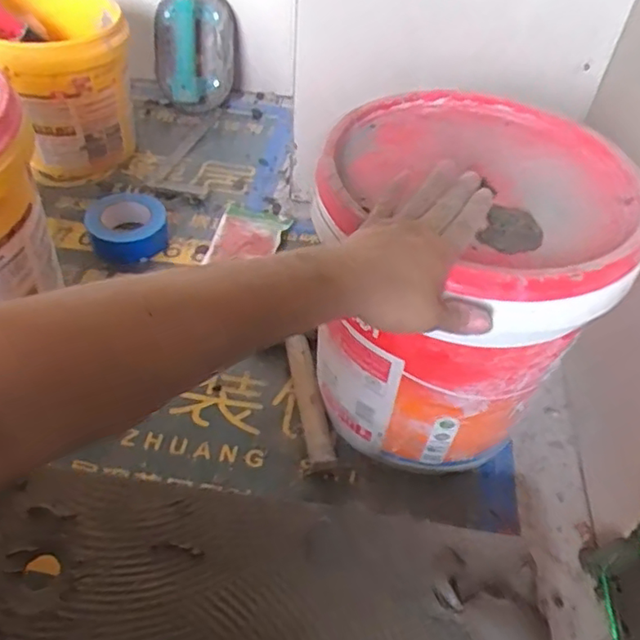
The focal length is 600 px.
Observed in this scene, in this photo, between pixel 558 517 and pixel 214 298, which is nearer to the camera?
pixel 214 298

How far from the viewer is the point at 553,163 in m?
0.61

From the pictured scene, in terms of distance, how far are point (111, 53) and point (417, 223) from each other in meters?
0.71

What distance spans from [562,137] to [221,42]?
2.721 feet

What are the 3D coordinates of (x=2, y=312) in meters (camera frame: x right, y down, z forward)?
(-0.146, -0.003, 0.273)

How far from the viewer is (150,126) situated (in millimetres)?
1216

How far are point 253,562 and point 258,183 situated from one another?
734 millimetres

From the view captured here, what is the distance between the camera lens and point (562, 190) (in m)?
0.57

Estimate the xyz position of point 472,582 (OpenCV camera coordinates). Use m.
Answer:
(0.141, 0.243, 0.552)

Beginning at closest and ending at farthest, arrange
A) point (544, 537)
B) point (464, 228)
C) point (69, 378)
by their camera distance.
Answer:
point (69, 378) < point (464, 228) < point (544, 537)

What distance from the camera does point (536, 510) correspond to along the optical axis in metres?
0.71

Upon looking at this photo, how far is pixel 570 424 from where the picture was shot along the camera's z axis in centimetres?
80.6

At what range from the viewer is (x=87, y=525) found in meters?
0.55

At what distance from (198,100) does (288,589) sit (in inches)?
39.68

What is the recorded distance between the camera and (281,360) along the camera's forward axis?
83.2 cm

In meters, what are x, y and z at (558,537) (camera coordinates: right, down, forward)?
(0.277, 0.252, 0.694)

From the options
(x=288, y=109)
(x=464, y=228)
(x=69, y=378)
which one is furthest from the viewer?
(x=288, y=109)

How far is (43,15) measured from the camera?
968mm

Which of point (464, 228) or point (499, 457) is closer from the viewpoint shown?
point (464, 228)

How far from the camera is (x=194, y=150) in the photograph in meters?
1.14

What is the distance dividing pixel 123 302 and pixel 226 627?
13.61 inches

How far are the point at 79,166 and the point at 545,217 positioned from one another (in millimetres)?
806

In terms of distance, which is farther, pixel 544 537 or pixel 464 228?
pixel 544 537
